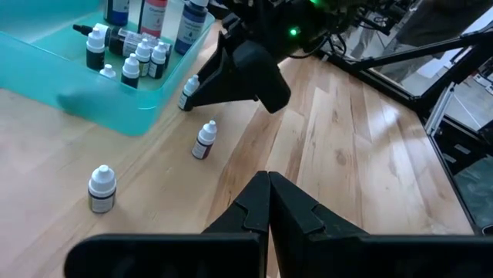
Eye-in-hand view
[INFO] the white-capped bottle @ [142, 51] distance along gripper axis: 23.6 centimeters
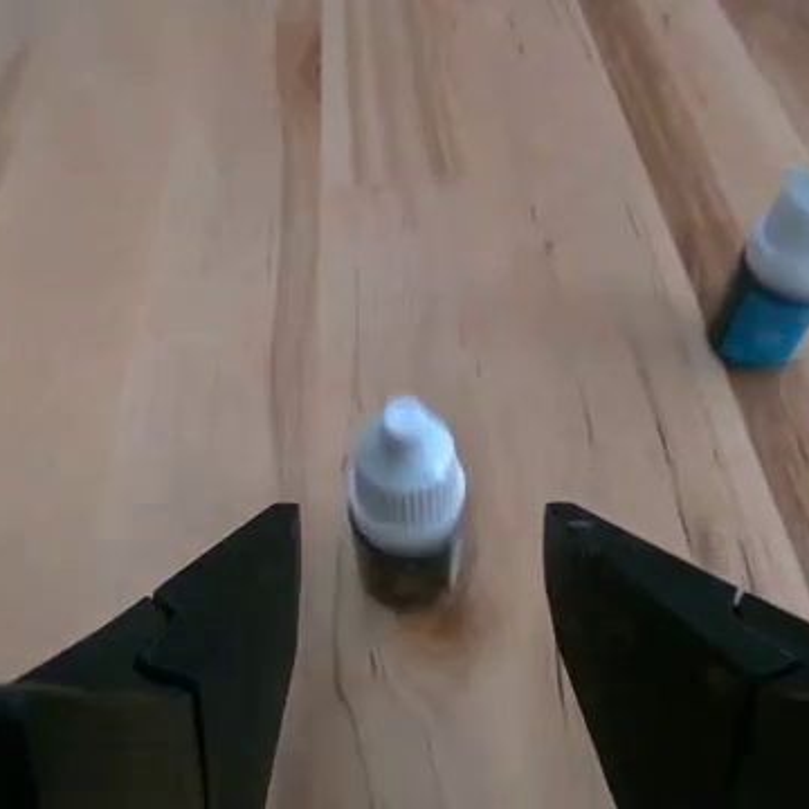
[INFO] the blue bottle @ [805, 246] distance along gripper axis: 3.6 centimeters
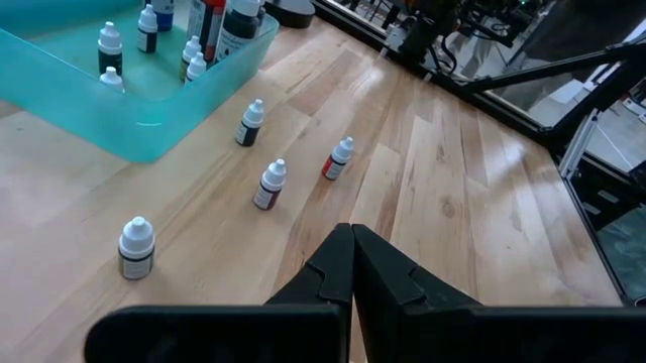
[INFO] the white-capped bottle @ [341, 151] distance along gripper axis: 22.0 centimeters
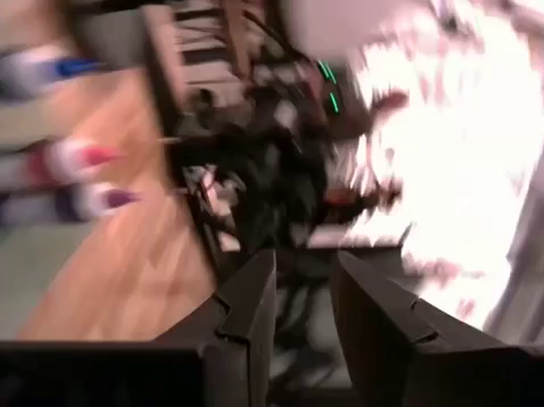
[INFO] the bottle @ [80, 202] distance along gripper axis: 15.7 centimeters
